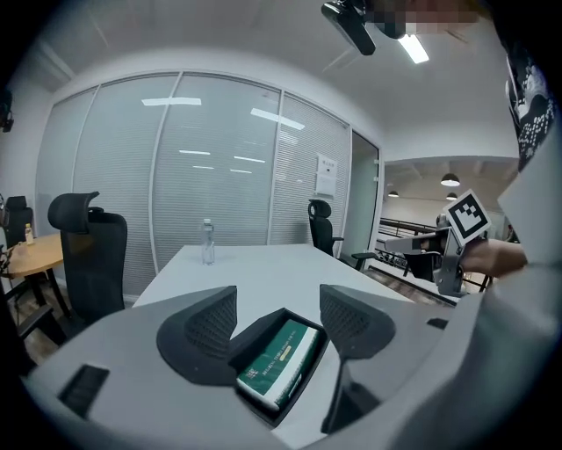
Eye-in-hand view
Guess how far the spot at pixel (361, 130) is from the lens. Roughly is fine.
Estimated at 1.68 m.
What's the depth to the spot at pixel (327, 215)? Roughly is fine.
About 1.04 m.
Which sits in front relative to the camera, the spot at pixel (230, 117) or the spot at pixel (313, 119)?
The spot at pixel (230, 117) is in front.
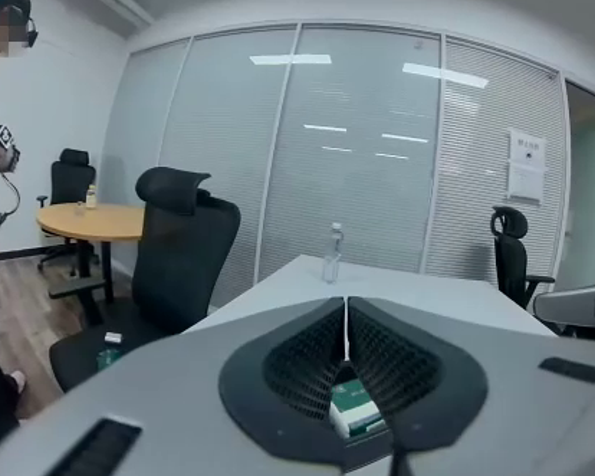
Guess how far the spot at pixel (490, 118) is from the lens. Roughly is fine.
Estimated at 0.92 m.
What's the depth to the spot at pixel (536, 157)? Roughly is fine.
About 0.85 m.
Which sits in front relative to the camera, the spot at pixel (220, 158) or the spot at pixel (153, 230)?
The spot at pixel (153, 230) is in front.
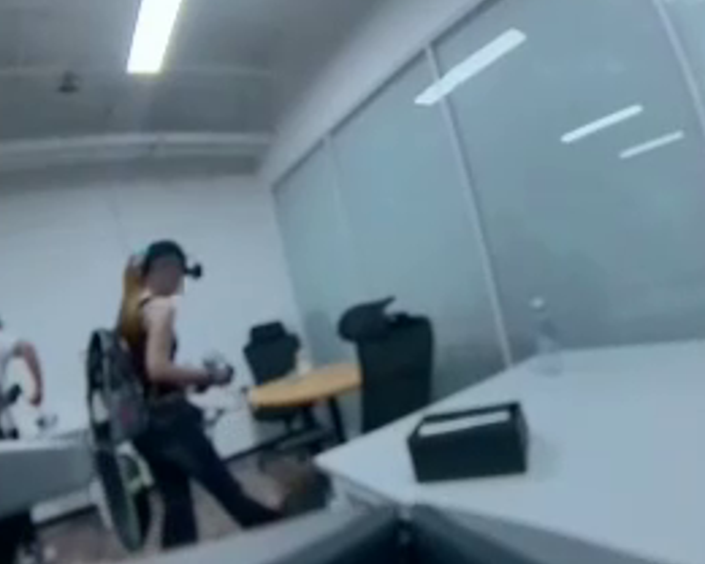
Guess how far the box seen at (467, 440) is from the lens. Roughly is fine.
Estimated at 0.63 m.
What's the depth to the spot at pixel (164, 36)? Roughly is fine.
About 2.11 m.
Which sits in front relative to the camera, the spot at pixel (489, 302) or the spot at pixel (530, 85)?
The spot at pixel (530, 85) is in front.
